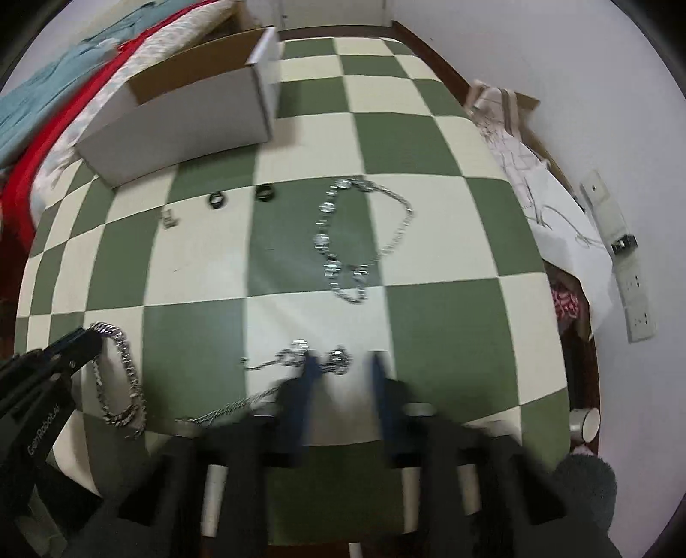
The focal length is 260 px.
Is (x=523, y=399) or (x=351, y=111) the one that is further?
(x=351, y=111)

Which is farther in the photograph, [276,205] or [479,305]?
[276,205]

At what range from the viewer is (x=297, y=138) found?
18.2 cm

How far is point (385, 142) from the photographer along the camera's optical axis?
0.592 ft

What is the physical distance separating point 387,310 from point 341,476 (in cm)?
9.2

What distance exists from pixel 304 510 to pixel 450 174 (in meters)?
0.24

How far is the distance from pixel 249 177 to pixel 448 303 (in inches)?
6.14

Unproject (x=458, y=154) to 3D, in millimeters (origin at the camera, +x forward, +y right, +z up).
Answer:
(179, 95, 111)

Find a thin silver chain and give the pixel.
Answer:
(300, 356)

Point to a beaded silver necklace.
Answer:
(322, 240)

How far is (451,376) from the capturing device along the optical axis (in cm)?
12.8

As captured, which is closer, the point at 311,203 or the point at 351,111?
the point at 311,203

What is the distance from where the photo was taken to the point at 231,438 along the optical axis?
0.07 meters

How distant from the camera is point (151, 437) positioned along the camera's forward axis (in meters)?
0.11

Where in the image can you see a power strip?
(622, 262)

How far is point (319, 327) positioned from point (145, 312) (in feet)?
0.38

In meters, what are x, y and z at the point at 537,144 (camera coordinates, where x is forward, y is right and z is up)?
(0.548, 0.603, 0.452)

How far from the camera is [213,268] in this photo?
5.79 inches

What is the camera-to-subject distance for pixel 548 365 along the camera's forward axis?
0.13 meters

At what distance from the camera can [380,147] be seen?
0.585ft
